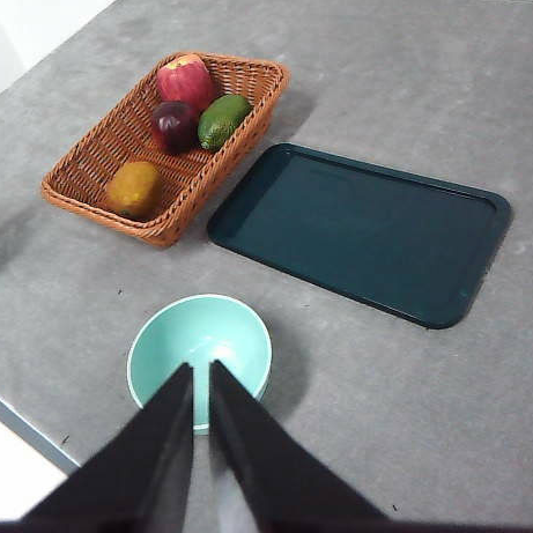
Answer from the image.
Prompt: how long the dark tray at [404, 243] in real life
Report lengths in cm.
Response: around 26.6 cm

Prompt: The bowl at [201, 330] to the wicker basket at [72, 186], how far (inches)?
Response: I get 10.2 in.

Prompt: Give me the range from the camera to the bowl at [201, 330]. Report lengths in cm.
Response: Around 46.9 cm.

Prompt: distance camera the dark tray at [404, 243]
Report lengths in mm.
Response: Roughly 496 mm from the viewpoint.

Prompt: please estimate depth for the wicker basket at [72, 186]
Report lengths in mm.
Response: Close to 617 mm.

